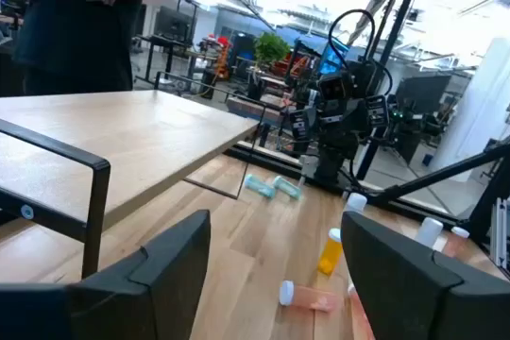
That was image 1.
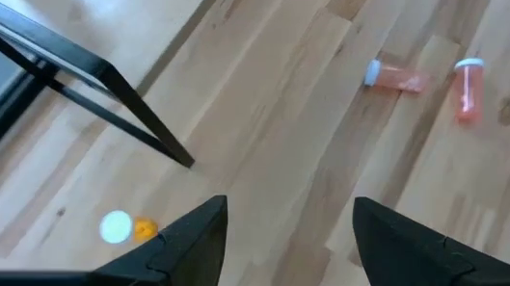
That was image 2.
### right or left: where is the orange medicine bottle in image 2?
right

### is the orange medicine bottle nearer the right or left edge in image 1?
right

